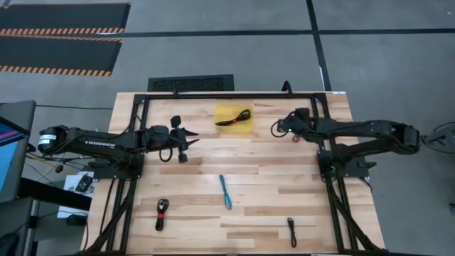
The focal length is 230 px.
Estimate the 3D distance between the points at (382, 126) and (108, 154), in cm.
94.3
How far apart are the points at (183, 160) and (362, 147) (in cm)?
65.9
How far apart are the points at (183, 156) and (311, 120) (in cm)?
49.5
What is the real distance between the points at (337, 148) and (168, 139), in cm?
66.5
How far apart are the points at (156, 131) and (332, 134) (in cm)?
59.4
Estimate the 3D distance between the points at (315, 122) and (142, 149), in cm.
61.7
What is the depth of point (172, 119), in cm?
90.0
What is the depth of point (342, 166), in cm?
91.7
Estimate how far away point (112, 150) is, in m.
0.879
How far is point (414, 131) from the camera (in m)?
0.684
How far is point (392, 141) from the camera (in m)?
0.680
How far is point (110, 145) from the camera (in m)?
0.768
